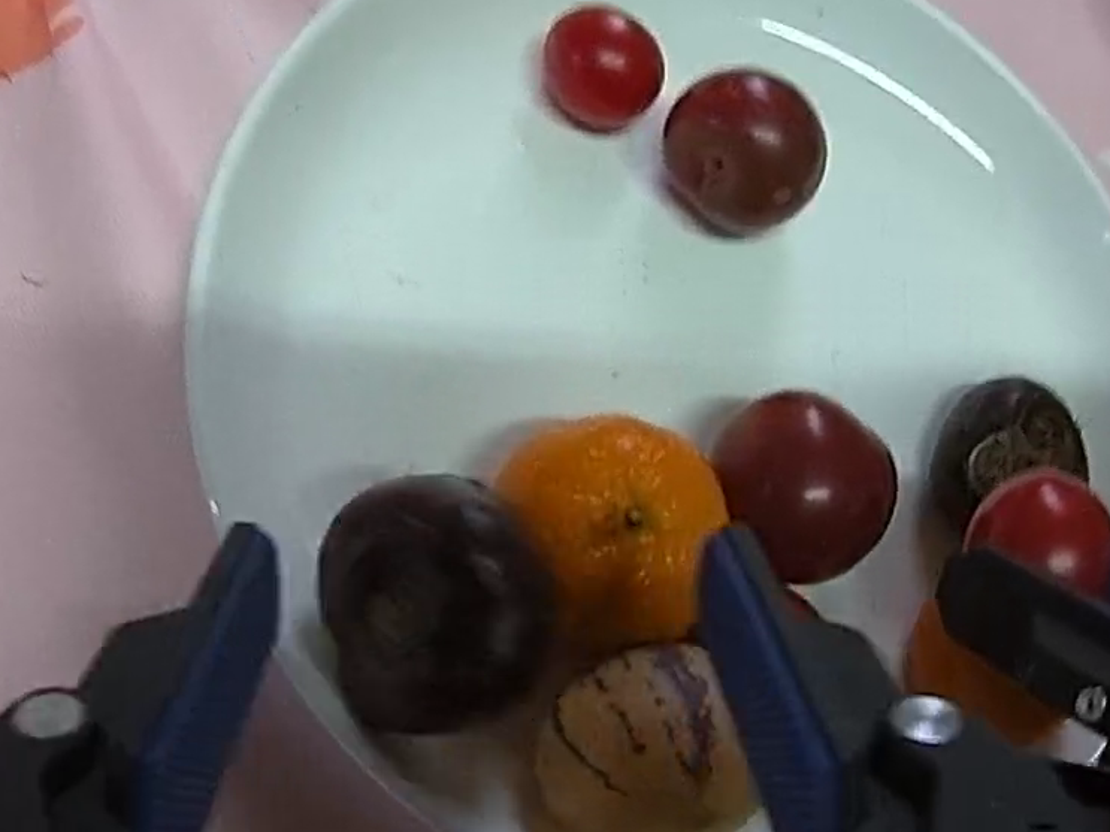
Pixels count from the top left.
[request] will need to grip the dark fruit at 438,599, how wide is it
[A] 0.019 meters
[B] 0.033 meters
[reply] B
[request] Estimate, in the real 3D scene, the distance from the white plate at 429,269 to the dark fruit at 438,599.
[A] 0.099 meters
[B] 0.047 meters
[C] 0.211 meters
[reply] A
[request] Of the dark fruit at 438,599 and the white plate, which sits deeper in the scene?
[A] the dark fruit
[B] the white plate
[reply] B
